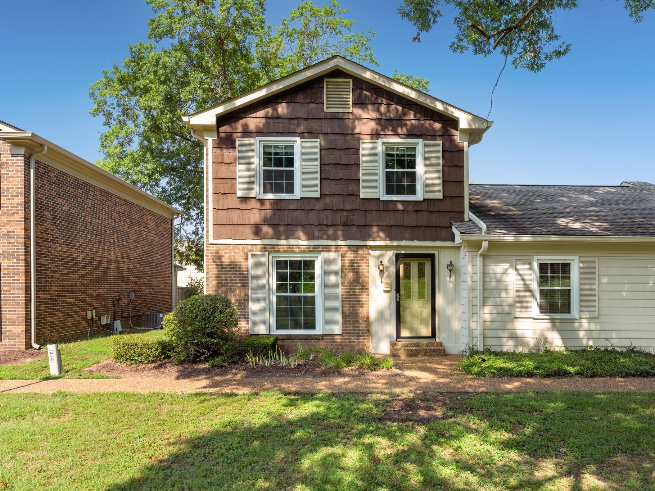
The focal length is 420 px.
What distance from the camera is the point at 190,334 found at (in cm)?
846

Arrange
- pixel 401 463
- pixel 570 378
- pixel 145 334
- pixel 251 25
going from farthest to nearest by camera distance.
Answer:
pixel 251 25
pixel 145 334
pixel 570 378
pixel 401 463

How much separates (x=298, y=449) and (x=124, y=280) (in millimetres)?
12762

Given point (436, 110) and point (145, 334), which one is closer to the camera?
point (436, 110)

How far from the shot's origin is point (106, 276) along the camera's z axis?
45.9ft

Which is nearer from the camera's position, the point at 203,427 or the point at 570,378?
the point at 203,427

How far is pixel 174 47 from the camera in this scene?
21.5 meters

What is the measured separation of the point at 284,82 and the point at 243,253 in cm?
409

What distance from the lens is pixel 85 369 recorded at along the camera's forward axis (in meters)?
8.47

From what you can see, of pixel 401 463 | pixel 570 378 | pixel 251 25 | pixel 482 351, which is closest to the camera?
pixel 401 463

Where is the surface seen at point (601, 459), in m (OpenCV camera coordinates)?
(2.82, 2.19, 4.21)

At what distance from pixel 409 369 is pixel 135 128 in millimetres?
19794

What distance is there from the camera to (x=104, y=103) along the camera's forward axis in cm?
2193

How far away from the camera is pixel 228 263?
9.70m

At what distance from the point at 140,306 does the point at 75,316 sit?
4.02 metres

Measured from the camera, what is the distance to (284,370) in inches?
322

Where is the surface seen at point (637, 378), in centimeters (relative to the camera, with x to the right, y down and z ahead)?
(575, 246, 759)

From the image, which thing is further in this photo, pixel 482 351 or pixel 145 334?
pixel 145 334

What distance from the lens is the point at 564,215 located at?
1066 centimetres

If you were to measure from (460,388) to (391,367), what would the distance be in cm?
179

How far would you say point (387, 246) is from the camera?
9.82m

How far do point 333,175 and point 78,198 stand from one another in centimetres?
796

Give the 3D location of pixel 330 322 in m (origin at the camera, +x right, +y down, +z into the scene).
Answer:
(0.09, 1.78, 9.66)
